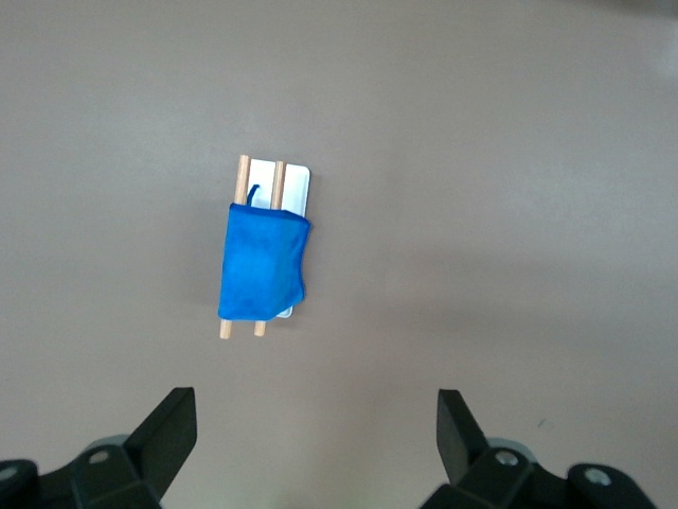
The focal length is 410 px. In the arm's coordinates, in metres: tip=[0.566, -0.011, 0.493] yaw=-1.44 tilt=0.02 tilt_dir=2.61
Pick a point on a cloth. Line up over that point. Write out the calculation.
Cloth: pixel (262, 283)
Spot straight below the gripper: (340, 265)
Error right in the image ≈ -0.102 m
Error up in the image ≈ -0.009 m
Image right, in the arm's axes = (cos(yaw), sin(yaw)) = (cos(-1.44), sin(-1.44)) = (0.130, -0.991)
Image up, in the arm's axes = (-sin(yaw), cos(yaw)) = (0.991, 0.130)
Move = error right × image right + error up × image up = -0.102 × (0.130, -0.991) + (-0.009) × (0.991, 0.130) = (-0.022, 0.100) m
New position = tip + move = (0.566, -0.011) + (-0.022, 0.100) = (0.544, 0.089) m
Length of the move = √((-0.022)² + 0.100²) = 0.102 m
Lined up before the move (within 0.02 m)? 0.102 ≥ 0.02, so no
